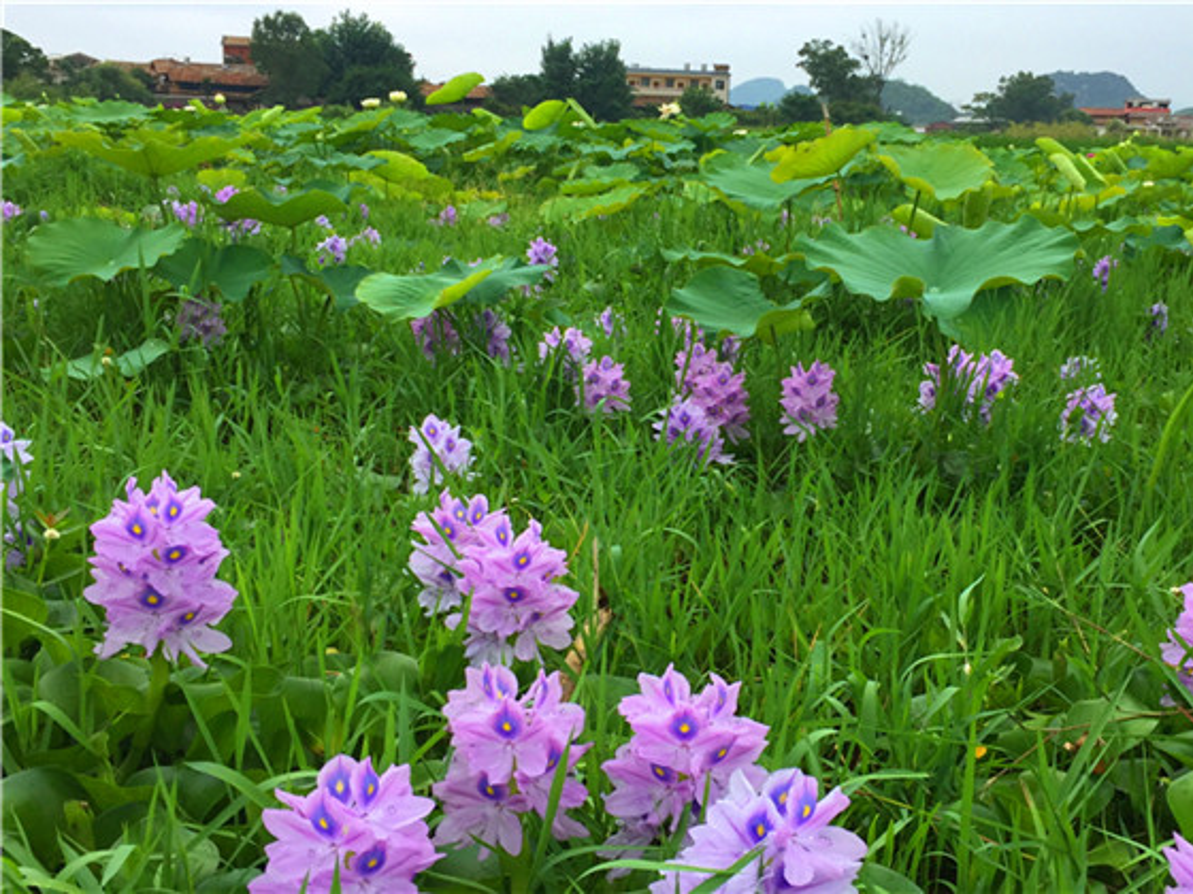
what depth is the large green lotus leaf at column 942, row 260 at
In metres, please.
2.449 metres
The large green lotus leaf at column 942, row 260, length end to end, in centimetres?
50.0 centimetres
